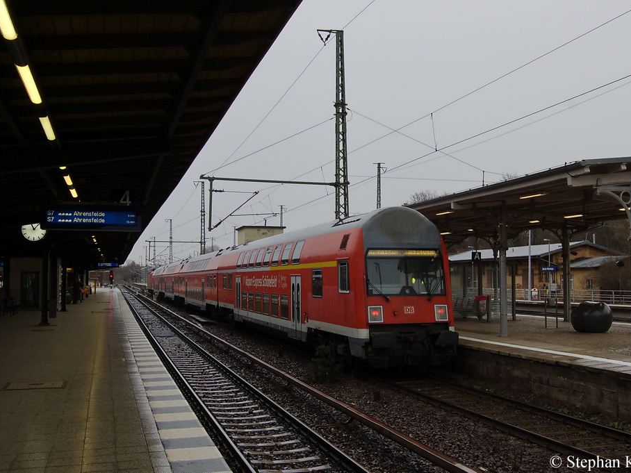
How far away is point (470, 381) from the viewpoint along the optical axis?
11124mm

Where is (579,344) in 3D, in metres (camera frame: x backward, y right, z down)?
(-12.38, 5.77, 2.37)

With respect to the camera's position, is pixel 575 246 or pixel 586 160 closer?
pixel 586 160

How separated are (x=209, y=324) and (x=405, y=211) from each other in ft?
48.9

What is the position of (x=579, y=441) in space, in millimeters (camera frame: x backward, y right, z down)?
(-7182, 3350, 2598)

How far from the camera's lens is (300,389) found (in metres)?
10.3

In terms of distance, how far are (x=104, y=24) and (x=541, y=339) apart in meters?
11.4

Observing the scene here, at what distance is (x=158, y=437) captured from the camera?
22.3 ft

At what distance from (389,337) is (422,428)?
2.52 meters

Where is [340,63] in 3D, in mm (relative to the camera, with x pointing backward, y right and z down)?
(-16347, 706, -4938)

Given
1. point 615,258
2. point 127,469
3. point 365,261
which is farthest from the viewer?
point 615,258

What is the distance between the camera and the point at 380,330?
1037 cm

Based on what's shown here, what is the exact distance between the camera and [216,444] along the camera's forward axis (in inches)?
287

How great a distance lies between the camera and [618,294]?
34836 millimetres

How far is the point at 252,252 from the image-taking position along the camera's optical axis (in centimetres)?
1835

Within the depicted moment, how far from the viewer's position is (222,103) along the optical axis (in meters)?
9.14

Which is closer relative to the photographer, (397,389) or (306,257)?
(397,389)

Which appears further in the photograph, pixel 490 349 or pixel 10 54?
pixel 490 349

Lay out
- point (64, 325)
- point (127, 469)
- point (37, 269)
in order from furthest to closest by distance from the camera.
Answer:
point (37, 269)
point (64, 325)
point (127, 469)

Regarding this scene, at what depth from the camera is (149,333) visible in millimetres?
20352

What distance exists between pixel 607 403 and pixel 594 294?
2991cm

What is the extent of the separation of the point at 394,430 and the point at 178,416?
10.2ft

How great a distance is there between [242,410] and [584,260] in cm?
3808
